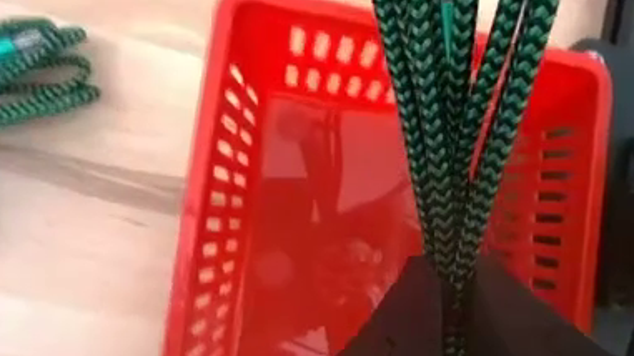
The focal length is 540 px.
- red plastic basket position in the image: <383, 200>
